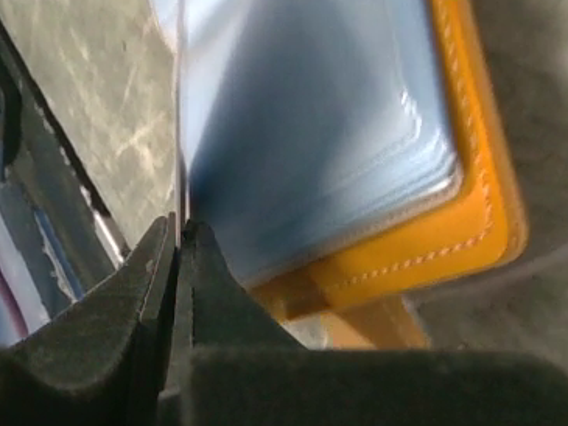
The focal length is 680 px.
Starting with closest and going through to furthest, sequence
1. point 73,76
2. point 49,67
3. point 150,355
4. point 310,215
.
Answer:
point 150,355 < point 310,215 < point 73,76 < point 49,67

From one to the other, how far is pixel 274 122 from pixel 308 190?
0.016m

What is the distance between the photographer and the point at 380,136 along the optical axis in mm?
109

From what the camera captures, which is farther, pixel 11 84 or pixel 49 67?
pixel 11 84

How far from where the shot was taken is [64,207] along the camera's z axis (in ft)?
1.108

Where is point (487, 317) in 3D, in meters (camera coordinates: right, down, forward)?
(0.039, 0.020, 0.138)

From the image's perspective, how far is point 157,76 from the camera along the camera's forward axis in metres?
0.225

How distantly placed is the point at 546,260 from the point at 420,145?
37mm

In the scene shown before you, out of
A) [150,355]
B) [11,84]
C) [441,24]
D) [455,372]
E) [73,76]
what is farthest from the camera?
[11,84]

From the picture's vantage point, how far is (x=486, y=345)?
0.140 m

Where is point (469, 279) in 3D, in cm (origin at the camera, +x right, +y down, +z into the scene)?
(3.6, 1.3, 14.0)

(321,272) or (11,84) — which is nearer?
(321,272)

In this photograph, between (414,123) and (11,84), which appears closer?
(414,123)

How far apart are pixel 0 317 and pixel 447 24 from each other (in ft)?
1.594

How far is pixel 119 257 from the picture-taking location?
0.289 meters

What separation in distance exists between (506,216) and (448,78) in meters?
0.022

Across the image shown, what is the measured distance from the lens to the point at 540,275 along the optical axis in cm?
12.6

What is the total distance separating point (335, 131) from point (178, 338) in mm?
51

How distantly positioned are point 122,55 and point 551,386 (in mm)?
233

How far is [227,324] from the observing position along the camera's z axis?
8.8 cm

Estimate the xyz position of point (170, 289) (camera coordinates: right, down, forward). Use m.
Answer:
(-0.017, 0.011, 0.101)

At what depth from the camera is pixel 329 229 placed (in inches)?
4.90

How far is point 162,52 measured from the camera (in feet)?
0.716
